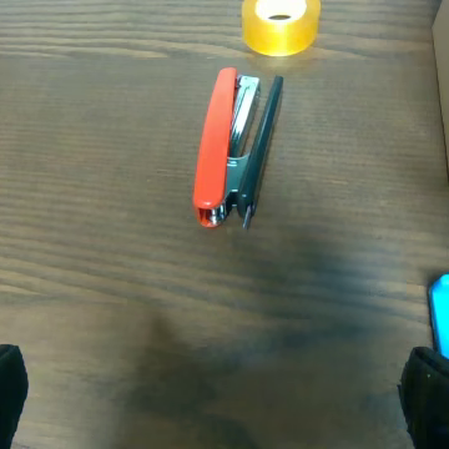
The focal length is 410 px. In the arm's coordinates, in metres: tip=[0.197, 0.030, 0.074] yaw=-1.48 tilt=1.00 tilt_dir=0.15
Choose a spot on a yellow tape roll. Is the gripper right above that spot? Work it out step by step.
Yellow tape roll: at (280, 20)
Going straight down, the gripper lands at: (226, 412)
Error right in the image ≈ 0.039 m
Error up in the image ≈ 0.224 m
Image right, in the arm's axes = (cos(yaw), sin(yaw)) = (cos(-1.48), sin(-1.48)) = (0.091, -0.996)
Image up, in the arm's axes = (-sin(yaw), cos(yaw)) = (0.996, 0.091)
Move = error right × image right + error up × image up = 0.039 × (0.091, -0.996) + 0.224 × (0.996, 0.091) = (0.227, -0.018) m
Goal = tip + move = (0.197, 0.030) + (0.227, -0.018) = (0.424, 0.012) m
Distance to move = √(0.227² + (-0.018)²) = 0.228 m
Lined up (within 0.02 m)? 0.228 ≥ 0.02, so no
